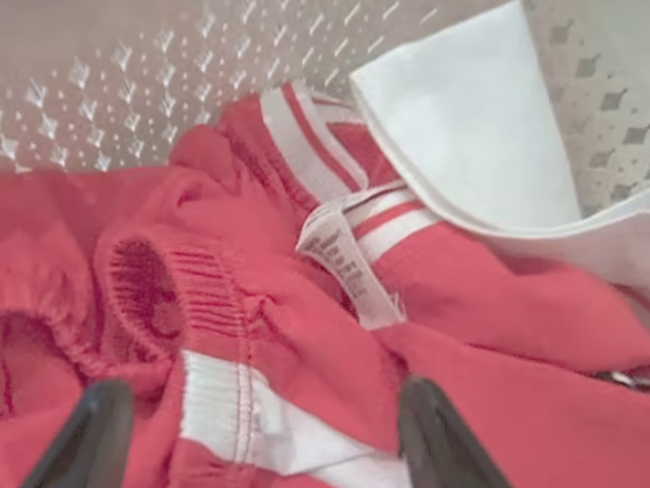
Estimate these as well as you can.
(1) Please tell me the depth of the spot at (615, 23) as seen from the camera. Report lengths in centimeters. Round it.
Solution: 20
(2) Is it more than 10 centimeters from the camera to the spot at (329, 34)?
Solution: yes
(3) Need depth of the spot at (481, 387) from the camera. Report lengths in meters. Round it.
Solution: 0.16
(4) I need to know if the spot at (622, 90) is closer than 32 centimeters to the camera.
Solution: yes
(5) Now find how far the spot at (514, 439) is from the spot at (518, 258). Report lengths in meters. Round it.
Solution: 0.05
